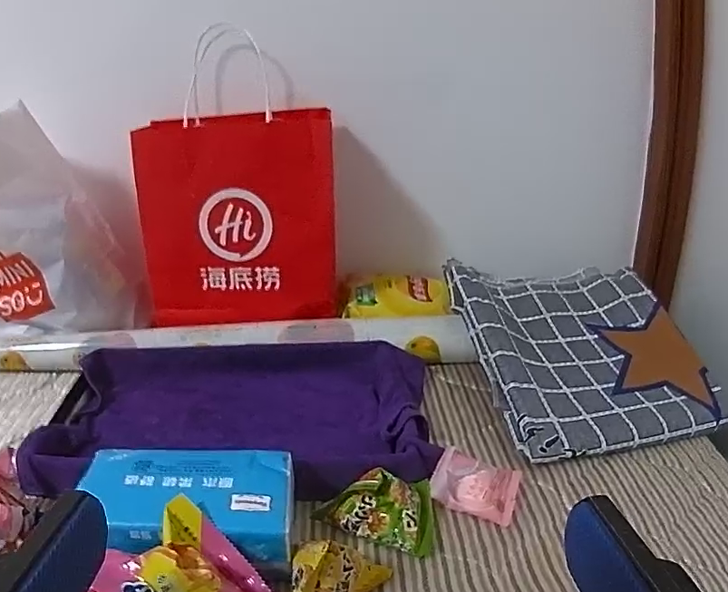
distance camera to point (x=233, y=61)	639 millimeters
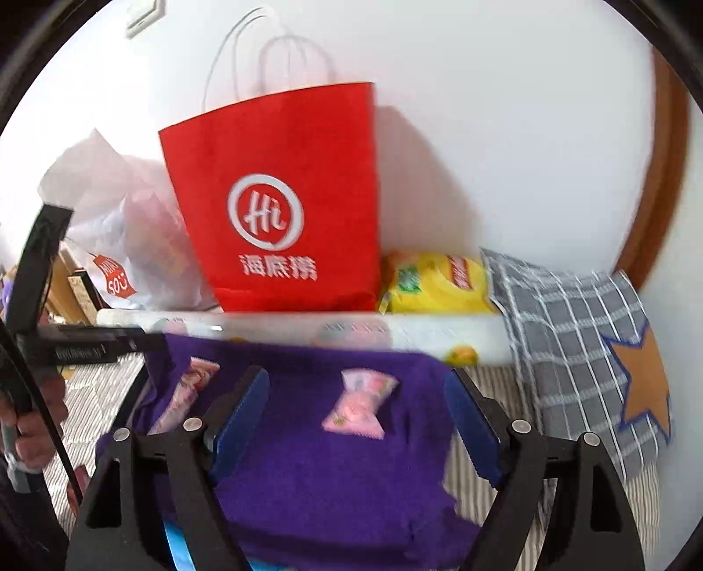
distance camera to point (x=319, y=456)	211 millimeters
